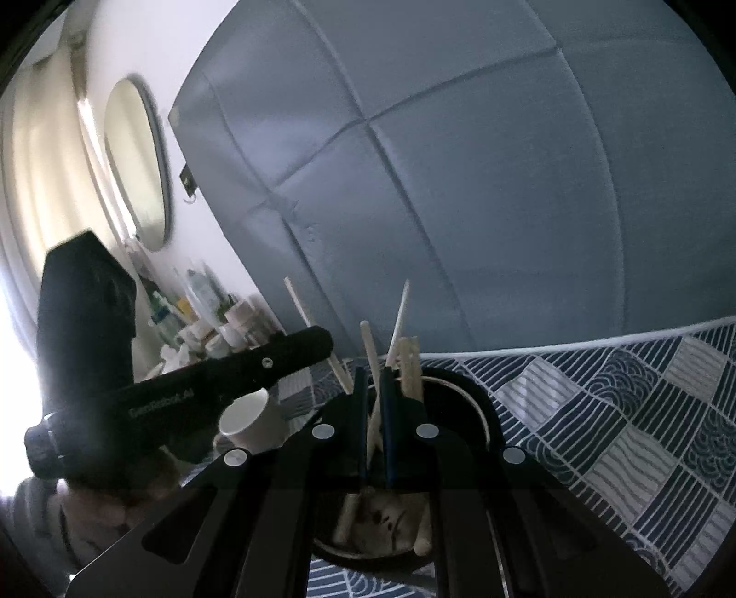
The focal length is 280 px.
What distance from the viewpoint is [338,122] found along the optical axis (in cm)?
26.1

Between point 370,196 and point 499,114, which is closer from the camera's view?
point 499,114

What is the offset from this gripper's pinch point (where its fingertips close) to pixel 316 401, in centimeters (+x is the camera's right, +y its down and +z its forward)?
(-8.3, 12.0, 31.2)

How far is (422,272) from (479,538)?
1.007ft

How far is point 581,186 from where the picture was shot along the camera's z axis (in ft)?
0.592

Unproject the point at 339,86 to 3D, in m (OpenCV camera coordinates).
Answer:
(-0.028, -0.235, 0.233)

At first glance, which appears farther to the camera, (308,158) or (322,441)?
(308,158)

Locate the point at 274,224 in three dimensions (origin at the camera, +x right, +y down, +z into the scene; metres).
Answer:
(-0.142, -0.128, 0.411)

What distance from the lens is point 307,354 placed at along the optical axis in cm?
14.2

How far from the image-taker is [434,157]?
0.240 m

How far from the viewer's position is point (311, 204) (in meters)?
0.352

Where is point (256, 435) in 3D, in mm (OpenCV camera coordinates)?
(-157, 184, 352)

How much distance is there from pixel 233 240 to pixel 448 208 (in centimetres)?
41.5

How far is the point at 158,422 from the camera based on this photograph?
6.2cm

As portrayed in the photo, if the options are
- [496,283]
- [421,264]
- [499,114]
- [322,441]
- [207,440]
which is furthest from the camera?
[207,440]

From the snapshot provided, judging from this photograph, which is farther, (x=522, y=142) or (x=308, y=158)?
(x=308, y=158)

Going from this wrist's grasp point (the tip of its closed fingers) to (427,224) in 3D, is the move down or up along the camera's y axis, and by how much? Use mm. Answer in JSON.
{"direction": "up", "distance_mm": 124}

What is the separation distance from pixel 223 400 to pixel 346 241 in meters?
0.295

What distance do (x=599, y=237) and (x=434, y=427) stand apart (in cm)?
25.2

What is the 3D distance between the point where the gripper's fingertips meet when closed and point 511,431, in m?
0.206

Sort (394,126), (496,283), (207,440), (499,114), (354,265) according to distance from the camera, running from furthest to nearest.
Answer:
(207,440)
(354,265)
(496,283)
(394,126)
(499,114)

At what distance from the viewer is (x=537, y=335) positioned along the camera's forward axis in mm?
298

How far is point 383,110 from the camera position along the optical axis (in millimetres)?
232

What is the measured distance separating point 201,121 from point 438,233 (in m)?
0.443

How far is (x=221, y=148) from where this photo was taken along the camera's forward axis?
369mm

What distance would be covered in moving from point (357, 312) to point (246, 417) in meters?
0.249

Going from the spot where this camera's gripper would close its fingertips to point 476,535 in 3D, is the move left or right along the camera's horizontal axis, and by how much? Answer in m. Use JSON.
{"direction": "right", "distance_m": 0.022}
